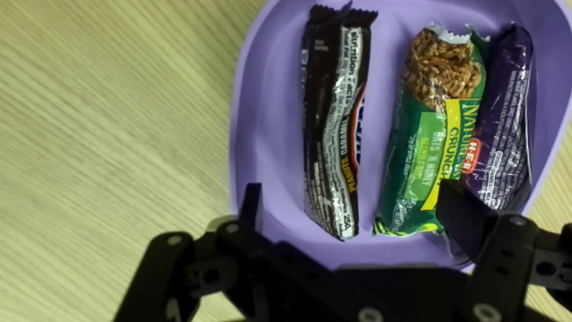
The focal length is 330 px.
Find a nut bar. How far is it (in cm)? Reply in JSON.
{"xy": [336, 39], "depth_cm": 14.8}
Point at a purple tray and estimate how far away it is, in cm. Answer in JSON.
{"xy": [265, 149], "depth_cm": 19.3}
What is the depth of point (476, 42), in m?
0.164
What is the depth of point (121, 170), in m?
0.185
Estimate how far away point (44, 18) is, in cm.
15.2
